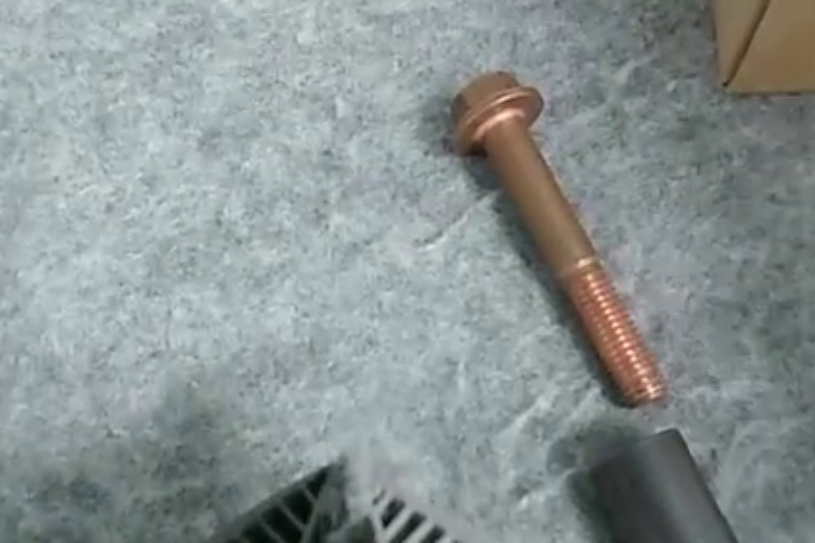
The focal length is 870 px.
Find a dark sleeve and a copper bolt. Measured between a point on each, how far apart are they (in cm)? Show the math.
Dark sleeve: at (676, 538), depth: about 14.7 cm
Copper bolt: at (557, 236), depth: about 17.1 cm
Gap in the image plane: about 5.6 cm
Depth gap = 17.1 - 14.7 = 2.4 cm
Straight-line distance = sqrt(gap in the image plane^2 + depth gap^2) = sqrt(5.6^2 + 2.4^2) = 6.1 cm
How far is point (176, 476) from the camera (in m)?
0.171
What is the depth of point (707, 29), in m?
0.192
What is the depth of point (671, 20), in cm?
19.4
